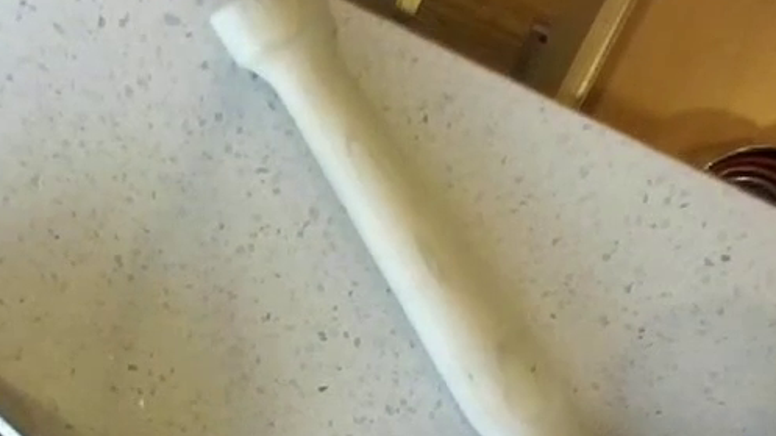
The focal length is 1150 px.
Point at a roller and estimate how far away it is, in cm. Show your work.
Location: (442, 289)
Opposite edges: (400, 306), (480, 254)
Span in the image = √((480 - 400)² + (306 - 254)²) = 95 px
Actual span ≈ 3.6 cm
Depth = focal length × actual span / span in the image = 1150 × 3.6 / 95 = 43.6 cm
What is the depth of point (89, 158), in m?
0.459
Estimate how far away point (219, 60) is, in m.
0.443
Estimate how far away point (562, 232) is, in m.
0.458
